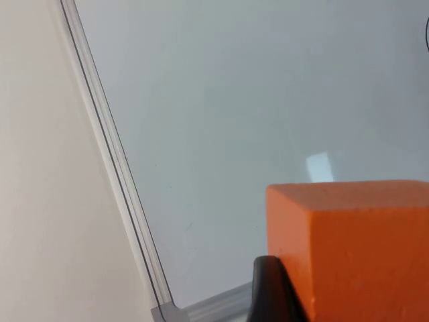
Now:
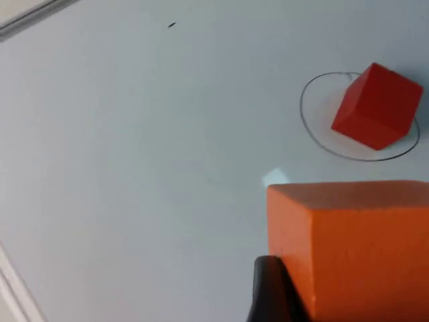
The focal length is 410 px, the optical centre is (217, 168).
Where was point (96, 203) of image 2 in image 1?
[191, 66]
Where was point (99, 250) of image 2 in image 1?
[183, 110]
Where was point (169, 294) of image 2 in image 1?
[240, 171]
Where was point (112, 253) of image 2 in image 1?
[194, 117]
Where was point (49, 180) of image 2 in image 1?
[152, 32]
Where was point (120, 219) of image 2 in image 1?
[210, 88]
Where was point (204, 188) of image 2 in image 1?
[300, 82]
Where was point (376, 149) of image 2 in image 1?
out of view
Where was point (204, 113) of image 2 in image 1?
[320, 10]
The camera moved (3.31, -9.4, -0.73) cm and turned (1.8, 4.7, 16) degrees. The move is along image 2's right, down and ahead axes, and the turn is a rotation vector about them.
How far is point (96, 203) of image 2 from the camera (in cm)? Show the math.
Match in image 1: (191, 66)
Lens distortion: small
Without the rotation = (191, 66) rotated by (-1.8, -4.7, -16) degrees = (132, 94)
Disparity in y = 94 − 203 = -109 px
Pixels from centre = 94 − 168 = -74 px
Depth = (focal length × move down − pixels from centre × move ahead) ÷ disparity = (410 × (-9.4) − (-74) × (-0.73)) ÷ (-109) = (-3854 − 54.02) ÷ (-109) = -3908.02 ÷ (-109) = 35.9 cm
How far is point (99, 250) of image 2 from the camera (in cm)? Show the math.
Match in image 1: (183, 110)
Lens distortion: small
Without the rotation = (183, 110) rotated by (-1.8, -4.7, -16) degrees = (136, 139)
Disparity in y = 139 − 250 = -111 px
Pixels from centre = 139 − 168 = -29 px
Depth = (focal length × move down − pixels from centre × move ahead) ÷ disparity = (410 × (-9.4) − (-29) × (-0.73)) ÷ (-111) = (-3854 − 21.17) ÷ (-111) = -3875.17 ÷ (-111) = 34.9 cm
